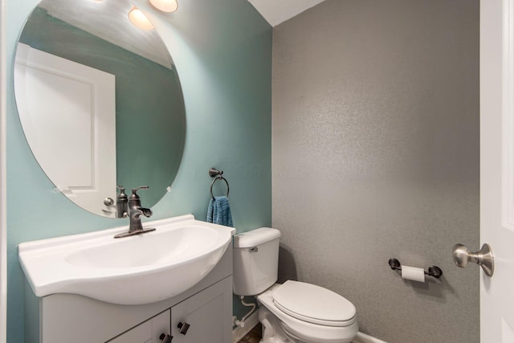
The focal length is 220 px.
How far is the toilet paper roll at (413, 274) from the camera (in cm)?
126.0
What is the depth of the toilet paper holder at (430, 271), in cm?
123.1
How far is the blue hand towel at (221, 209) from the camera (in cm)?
126.9
